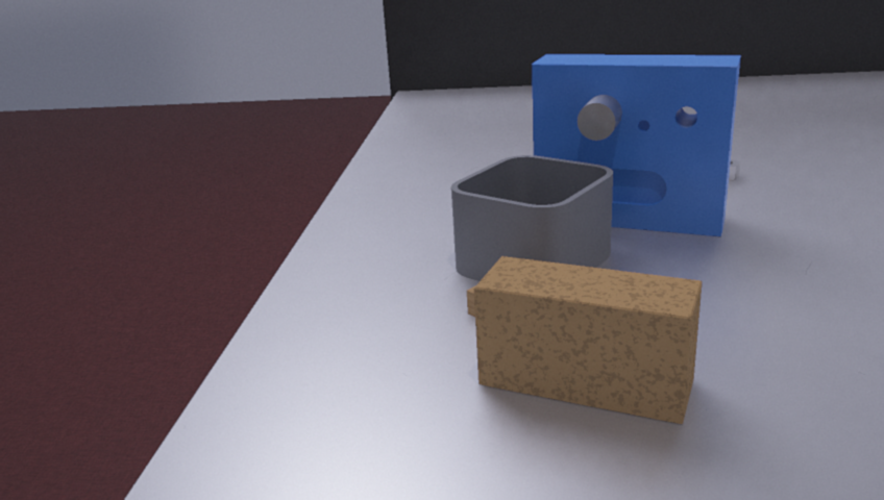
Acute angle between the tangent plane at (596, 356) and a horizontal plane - 90 degrees
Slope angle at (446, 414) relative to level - 0 degrees
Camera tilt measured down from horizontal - 23 degrees
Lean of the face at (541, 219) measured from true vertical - 0 degrees
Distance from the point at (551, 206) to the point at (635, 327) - 0.138 m
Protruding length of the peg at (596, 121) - 0.027 m
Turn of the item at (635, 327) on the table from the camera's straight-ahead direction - 64 degrees
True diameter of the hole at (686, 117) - 0.016 m
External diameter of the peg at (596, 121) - 0.028 m
